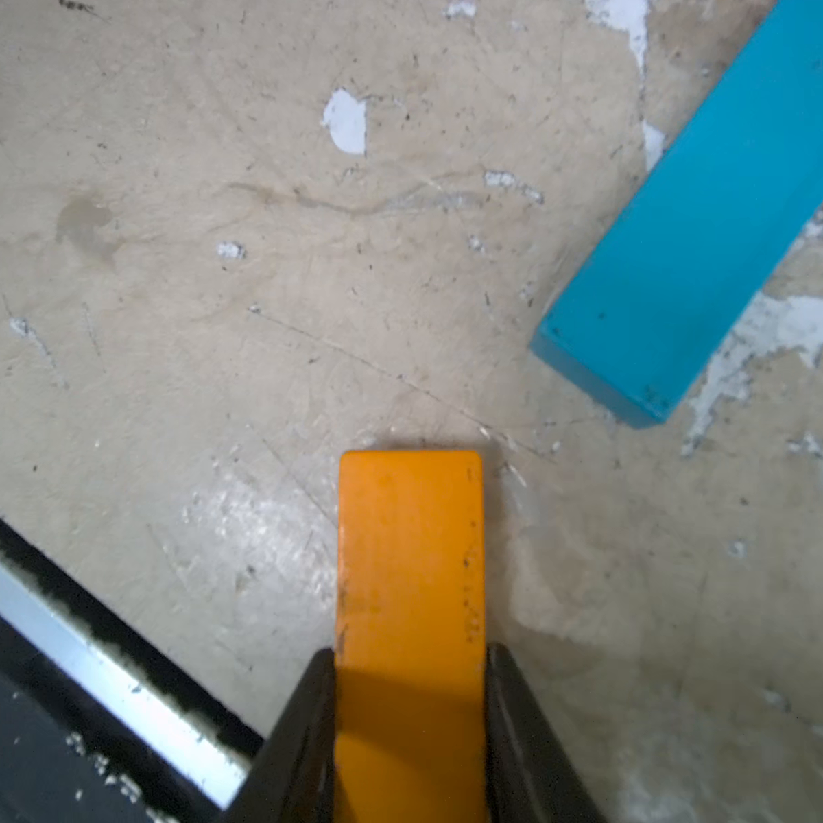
The held orange bar at (411,557) is how far from the camera?
Answer: 8.9 centimeters.
In the wrist camera's image, what's the vertical gap between the held orange bar at (411,557) and the gripper's pointing direction?
Answer: 2.5 centimeters up.
